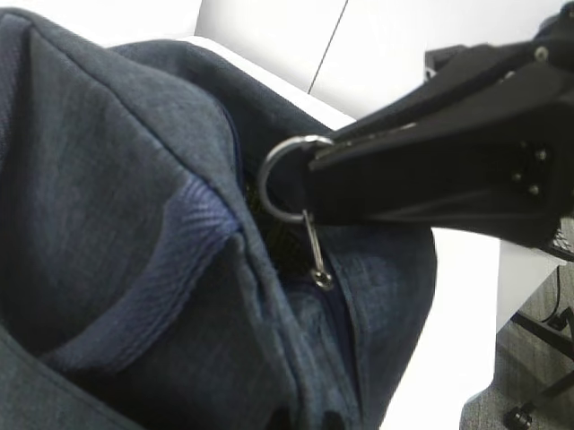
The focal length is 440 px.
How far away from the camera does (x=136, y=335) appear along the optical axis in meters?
0.12

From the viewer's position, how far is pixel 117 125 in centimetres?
13.2

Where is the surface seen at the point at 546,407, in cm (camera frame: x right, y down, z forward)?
(70.7, 56.3, 121.0)

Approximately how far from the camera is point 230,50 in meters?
0.80

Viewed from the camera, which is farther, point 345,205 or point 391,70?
point 391,70

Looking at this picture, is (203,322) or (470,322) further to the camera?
(470,322)

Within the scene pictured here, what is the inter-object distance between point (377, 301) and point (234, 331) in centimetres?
5.3

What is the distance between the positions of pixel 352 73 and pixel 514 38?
236 millimetres

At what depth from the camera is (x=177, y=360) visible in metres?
0.12

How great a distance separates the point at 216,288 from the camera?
0.11 meters

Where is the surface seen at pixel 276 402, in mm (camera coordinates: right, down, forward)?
(-3, 50, 109)

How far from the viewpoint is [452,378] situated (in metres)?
0.37

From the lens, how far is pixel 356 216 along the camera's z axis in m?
0.15

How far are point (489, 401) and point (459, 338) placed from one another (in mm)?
919

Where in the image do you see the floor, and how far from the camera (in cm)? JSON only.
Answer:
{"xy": [539, 358], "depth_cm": 136.0}

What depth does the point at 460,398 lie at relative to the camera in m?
0.36

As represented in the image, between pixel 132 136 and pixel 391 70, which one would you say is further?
pixel 391 70

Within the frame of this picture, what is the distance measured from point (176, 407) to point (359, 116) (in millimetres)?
687
